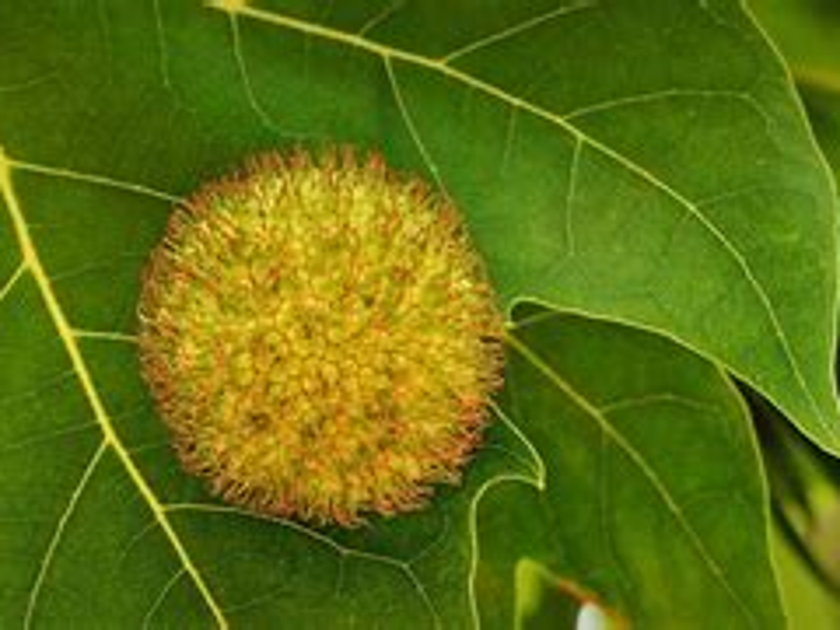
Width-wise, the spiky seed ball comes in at 2.9 centimeters.
